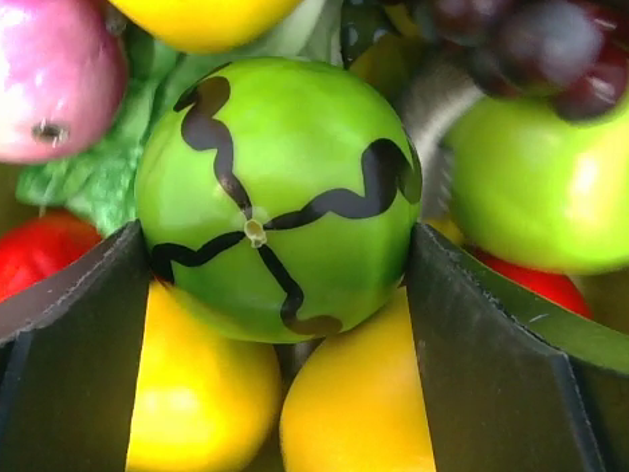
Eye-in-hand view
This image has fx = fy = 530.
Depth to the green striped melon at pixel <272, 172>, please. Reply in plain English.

The green striped melon at pixel <272, 172> has a depth from the camera of 4.4 in.

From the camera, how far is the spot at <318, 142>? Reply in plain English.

Seen from the camera, the spot at <318, 142> lies at a depth of 4.5 in.

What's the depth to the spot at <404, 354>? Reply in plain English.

The depth of the spot at <404, 354> is 5.7 in.

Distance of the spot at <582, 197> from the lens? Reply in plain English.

From the viewpoint of this photo, the spot at <582, 197> is 6.0 in away.

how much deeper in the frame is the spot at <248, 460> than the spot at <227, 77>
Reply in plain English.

The depth offset of the spot at <248, 460> relative to the spot at <227, 77> is 2.2 in.

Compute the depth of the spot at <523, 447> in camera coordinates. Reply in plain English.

In camera coordinates, the spot at <523, 447> has a depth of 3.0 in.

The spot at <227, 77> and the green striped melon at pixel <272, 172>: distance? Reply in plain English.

The direct distance between the spot at <227, 77> and the green striped melon at pixel <272, 172> works out to 1.2 in.

